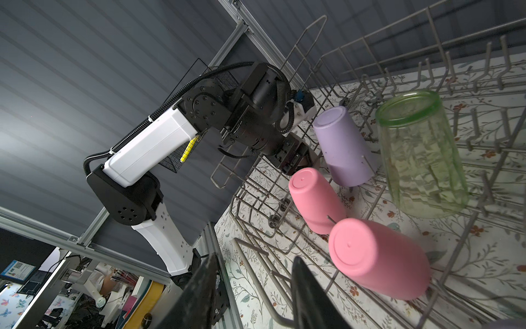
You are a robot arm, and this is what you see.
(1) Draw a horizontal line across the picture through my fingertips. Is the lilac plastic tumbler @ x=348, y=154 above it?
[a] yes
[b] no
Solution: a
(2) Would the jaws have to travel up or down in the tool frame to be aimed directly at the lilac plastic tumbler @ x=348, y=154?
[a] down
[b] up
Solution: a
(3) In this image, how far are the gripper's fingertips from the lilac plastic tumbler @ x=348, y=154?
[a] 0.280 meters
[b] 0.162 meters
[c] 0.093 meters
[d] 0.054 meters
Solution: a
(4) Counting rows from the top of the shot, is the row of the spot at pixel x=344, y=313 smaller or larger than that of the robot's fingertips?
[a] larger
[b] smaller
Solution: a
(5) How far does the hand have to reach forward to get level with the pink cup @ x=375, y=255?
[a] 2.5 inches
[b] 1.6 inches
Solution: a
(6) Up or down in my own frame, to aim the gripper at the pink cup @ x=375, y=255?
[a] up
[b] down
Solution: b
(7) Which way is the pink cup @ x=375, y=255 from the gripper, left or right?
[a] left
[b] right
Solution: b
